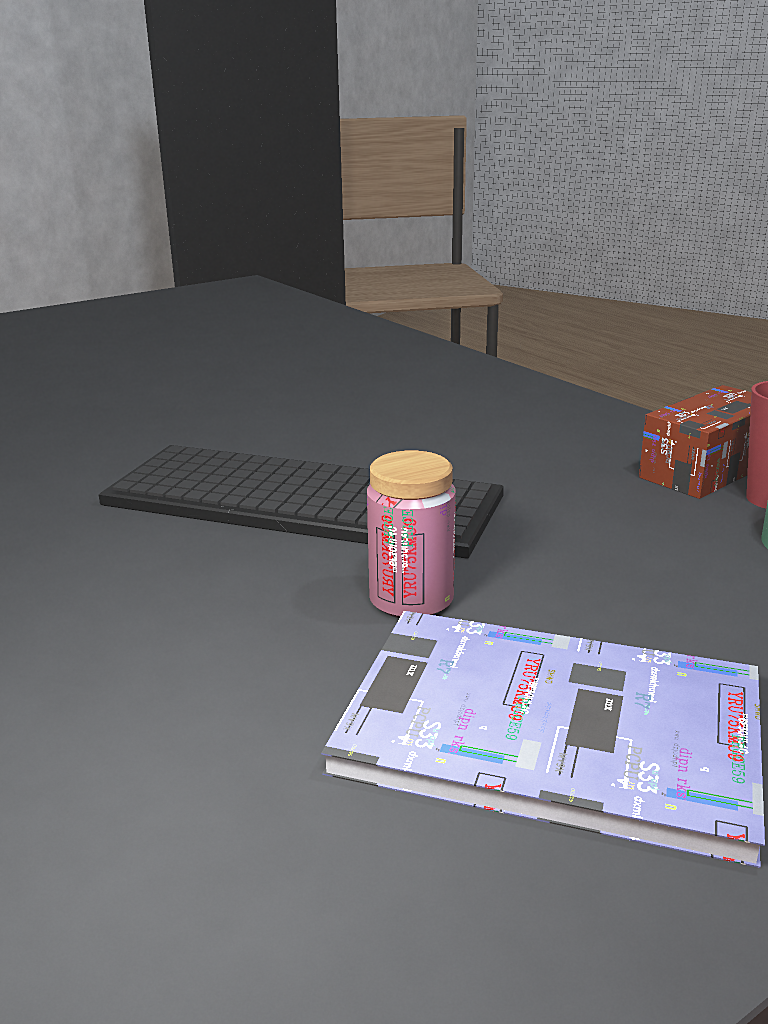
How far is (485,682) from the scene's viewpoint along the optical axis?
0.620 meters

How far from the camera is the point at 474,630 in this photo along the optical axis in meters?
0.676

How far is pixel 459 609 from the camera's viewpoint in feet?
2.402

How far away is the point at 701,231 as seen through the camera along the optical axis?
3951 millimetres

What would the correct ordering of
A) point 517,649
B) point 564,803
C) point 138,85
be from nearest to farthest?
1. point 564,803
2. point 517,649
3. point 138,85

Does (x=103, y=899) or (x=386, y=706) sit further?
(x=386, y=706)

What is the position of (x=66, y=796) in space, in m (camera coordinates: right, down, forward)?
(-0.182, 0.163, 0.554)

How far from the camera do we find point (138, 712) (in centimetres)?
62.3

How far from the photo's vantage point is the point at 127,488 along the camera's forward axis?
2.967ft

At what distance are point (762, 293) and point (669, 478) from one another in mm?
3345

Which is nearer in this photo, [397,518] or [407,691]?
[407,691]

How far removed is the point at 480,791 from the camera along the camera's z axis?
53.7 cm

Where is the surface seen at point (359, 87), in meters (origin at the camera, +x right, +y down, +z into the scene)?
(-0.092, -1.598, 3.629)

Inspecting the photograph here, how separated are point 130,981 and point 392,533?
0.338 meters

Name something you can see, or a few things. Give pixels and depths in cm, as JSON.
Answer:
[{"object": "box", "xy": [698, 442], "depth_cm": 88.6}, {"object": "book", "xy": [562, 734], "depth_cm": 57.2}]

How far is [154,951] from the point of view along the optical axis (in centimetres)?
45.7

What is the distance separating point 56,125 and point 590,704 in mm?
2551

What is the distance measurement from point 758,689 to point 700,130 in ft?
12.245
